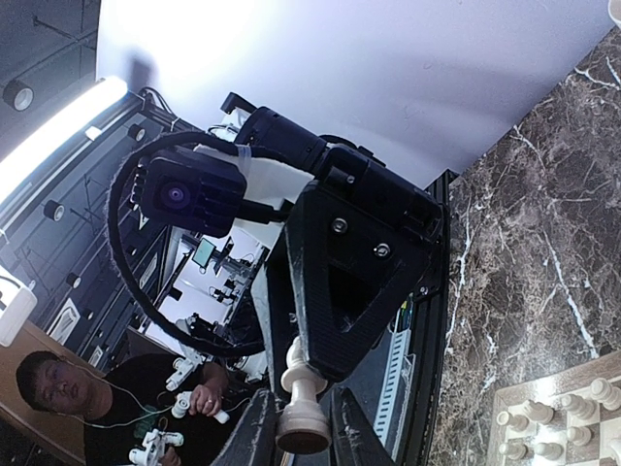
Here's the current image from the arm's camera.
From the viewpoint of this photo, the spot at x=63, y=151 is 55.7 cm away.
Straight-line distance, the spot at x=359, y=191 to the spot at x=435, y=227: 4.1 cm.
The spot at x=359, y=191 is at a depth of 15.8 cm.
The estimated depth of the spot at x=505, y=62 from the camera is 45.5 cm.
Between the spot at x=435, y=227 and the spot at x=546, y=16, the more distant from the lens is the spot at x=546, y=16.
